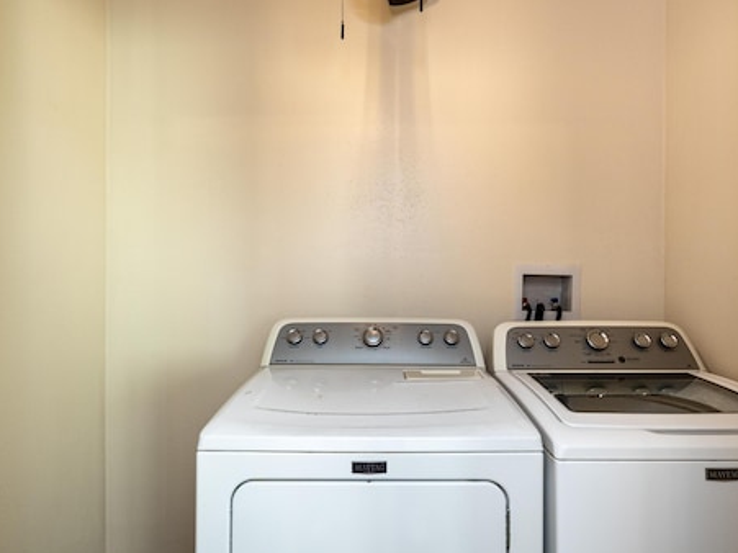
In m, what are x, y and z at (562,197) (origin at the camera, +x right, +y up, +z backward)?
(0.78, 0.32, -1.78)

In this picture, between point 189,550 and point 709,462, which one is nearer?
point 709,462

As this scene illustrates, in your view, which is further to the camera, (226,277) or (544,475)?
(226,277)

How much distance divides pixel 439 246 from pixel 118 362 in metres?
1.37

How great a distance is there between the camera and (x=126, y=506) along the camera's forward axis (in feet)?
5.99

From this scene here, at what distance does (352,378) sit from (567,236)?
1.06 metres

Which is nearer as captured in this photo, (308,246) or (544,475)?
(544,475)

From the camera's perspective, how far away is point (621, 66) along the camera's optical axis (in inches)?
68.8

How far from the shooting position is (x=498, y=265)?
1.80m

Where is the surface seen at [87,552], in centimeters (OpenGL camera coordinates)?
(-105, -103, -170)

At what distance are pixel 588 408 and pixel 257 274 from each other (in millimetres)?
1266

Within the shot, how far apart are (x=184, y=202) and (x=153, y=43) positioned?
0.65 metres

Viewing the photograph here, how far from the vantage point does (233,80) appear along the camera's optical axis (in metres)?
1.79

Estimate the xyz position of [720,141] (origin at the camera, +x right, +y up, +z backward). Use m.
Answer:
(1.15, 0.44, -1.43)

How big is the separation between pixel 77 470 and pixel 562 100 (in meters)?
2.30

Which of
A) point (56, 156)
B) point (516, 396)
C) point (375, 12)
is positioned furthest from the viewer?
point (375, 12)

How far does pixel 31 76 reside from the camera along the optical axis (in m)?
1.38

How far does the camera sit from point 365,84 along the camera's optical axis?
1.78 metres

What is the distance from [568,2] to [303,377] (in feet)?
5.80

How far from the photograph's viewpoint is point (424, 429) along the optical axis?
0.93 m

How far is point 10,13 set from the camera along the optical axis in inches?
51.1

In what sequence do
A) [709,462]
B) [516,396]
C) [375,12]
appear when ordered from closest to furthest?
[709,462]
[516,396]
[375,12]

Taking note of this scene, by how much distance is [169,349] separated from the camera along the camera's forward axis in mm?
1823
